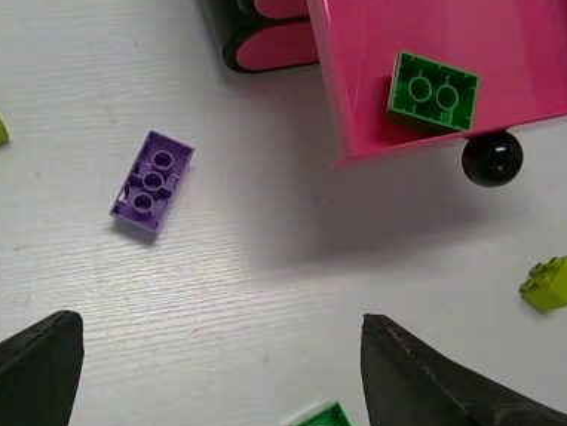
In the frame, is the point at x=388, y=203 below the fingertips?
No.
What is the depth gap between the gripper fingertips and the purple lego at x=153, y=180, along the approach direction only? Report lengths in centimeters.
19.9
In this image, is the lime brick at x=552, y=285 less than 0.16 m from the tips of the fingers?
No.
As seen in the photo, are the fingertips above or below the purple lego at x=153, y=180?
Below.
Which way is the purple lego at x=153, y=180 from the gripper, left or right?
left
